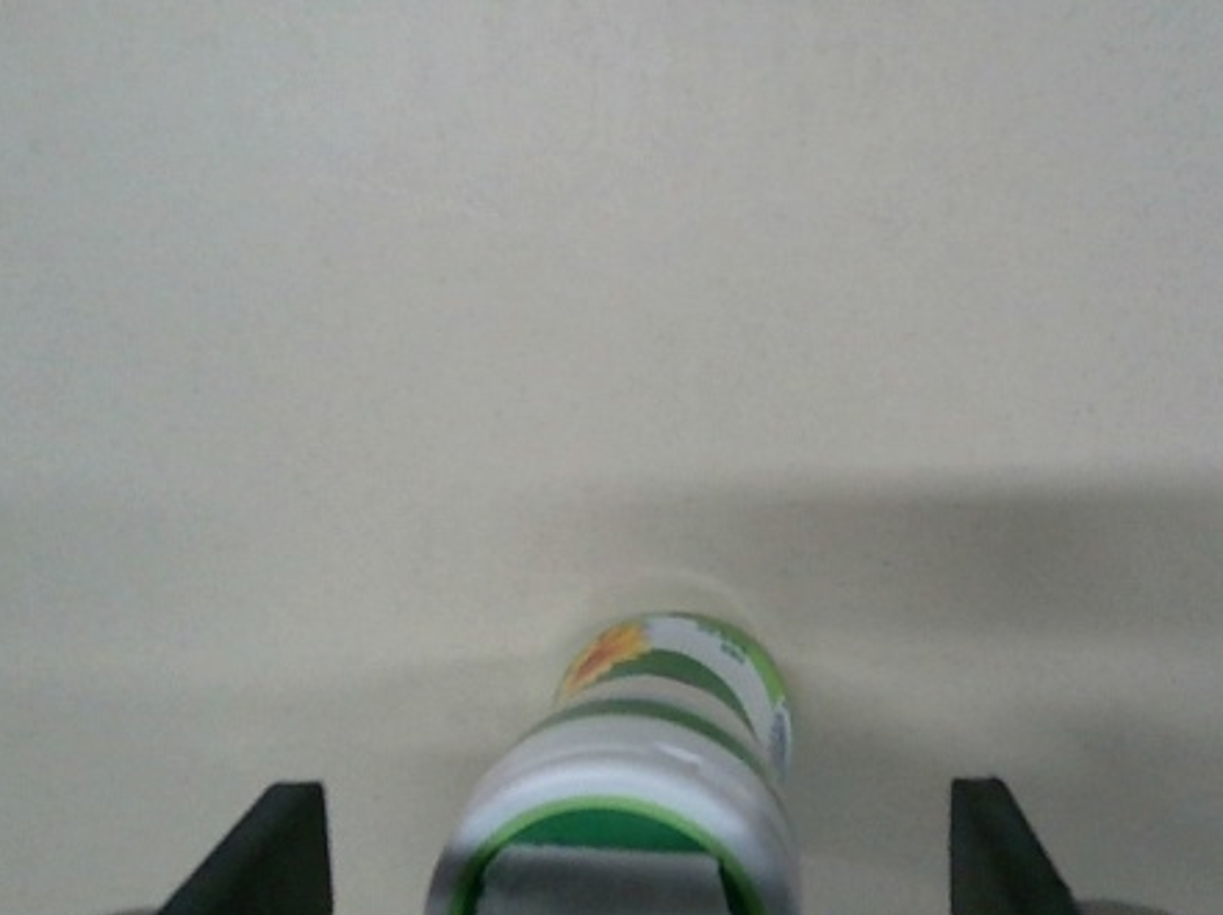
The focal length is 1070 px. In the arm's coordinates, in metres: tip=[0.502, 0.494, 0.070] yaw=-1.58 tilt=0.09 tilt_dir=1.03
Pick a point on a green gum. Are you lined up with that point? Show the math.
Green gum: at (625, 880)
Where the gripper would land: (644, 789)
Error right in the picture ≈ -0.002 m
Error up in the picture ≈ -0.008 m
Picture right, in the arm's axes = (cos(yaw), sin(yaw)) = (cos(-1.58), sin(-1.58)) = (-0.009, -1.000)
Picture up, in the arm's axes = (-sin(yaw), cos(yaw)) = (1.000, -0.009)
Move = error right × picture right + error up × picture up = -0.002 × (-0.009, -1.000) + (-0.008) × (1.000, -0.009) = (-0.008, 0.002) m
New position = tip + move = (0.502, 0.494) + (-0.008, 0.002) = (0.494, 0.496) m
Length of the move = √((-0.008)² + 0.002²) = 0.008 m
Lined up (within 0.02 m)? 0.008 < 0.02, so yes
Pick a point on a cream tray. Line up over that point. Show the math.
Cream tray: at (922, 225)
Where the gripper would land: (644, 789)
Error right in the picture ≈ 0.048 m
Error up in the picture ≈ 0.087 m
Picture right, in the arm's axes = (cos(yaw), sin(yaw)) = (cos(-1.58), sin(-1.58)) = (-0.009, -1.000)
Picture up, in the arm's axes = (-sin(yaw), cos(yaw)) = (1.000, -0.009)
Move = error right × picture right + error up × picture up = 0.048 × (-0.009, -1.000) + 0.087 × (1.000, -0.009) = (0.087, -0.049) m
New position = tip + move = (0.502, 0.494) + (0.087, -0.049) = (0.589, 0.445) m
Length of the move = √(0.087² + (-0.049)²) = 0.100 m
Lined up before the move (within 0.02 m)? 0.100 ≥ 0.02, so no
